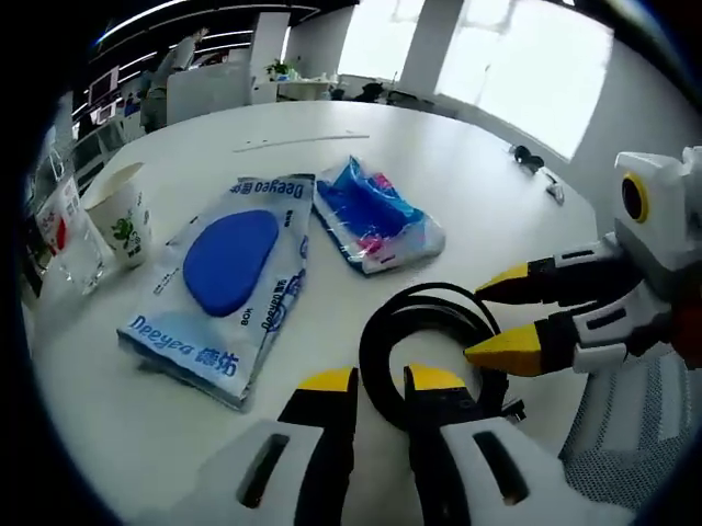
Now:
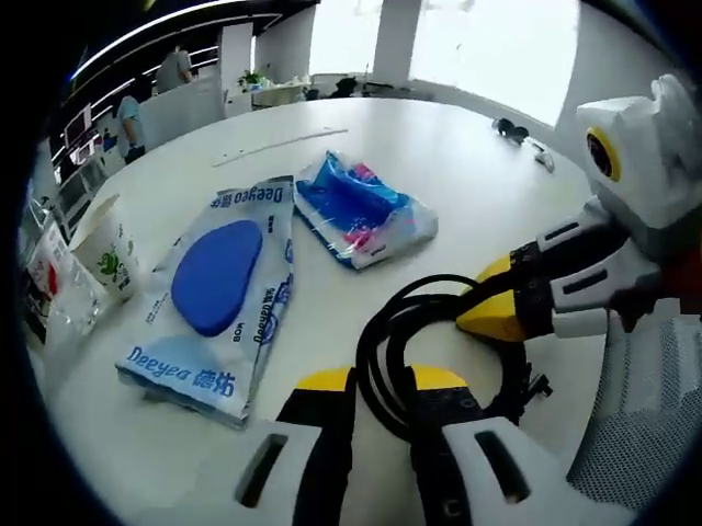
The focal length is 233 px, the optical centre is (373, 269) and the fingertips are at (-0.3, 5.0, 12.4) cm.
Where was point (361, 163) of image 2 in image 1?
[380, 173]
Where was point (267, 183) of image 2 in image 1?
[288, 178]
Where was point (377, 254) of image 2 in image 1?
[387, 263]
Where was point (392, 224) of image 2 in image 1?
[404, 236]
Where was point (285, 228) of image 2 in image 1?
[302, 224]
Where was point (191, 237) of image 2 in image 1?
[208, 217]
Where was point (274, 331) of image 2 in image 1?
[282, 320]
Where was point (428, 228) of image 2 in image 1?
[436, 244]
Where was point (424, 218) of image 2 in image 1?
[434, 235]
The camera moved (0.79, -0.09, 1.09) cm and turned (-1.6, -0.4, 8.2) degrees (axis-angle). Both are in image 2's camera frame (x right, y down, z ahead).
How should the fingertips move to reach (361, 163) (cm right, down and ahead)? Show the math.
In image 1: (380, 173)
Lens distortion: small
Corrected for the turn = (380, 173) rotated by (1.6, 0.4, -8.2) degrees = (367, 165)
Disparity in x = 367 - 361 = 6 px, too small to triangulate
Depth ≈ 26.4 cm
Right of the camera ≈ -1.5 cm
Down from the camera ≈ -13.0 cm
Offset = (right, down, depth) - fingertips = (-1.5, -13.0, 26.4) - (-0.3, 5.0, 12.4) = (-1.2, -18.0, 14.0) cm
Between the fingers? no
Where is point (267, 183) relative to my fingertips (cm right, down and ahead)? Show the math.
In image 1: (288, 178)
Lens distortion: too large to triangulate
Depth ≈ 20.7 cm
Right of the camera ≈ -10.8 cm
Down from the camera ≈ -8.8 cm
Offset = (right, down, depth) - fingertips = (-10.8, -8.8, 20.7) - (-0.3, 5.0, 12.4) = (-10.5, -13.8, 8.3) cm
Between the fingers? no
